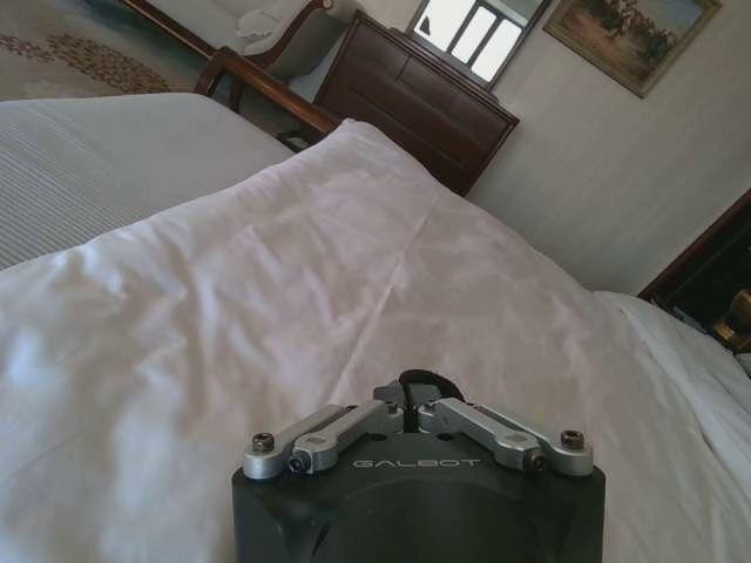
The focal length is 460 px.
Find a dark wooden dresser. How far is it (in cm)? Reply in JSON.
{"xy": [384, 82], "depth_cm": 272.1}
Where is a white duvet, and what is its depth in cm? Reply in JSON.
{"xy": [277, 296], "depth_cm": 53.3}
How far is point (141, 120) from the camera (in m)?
1.070
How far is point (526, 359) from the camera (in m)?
0.770
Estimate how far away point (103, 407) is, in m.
0.310
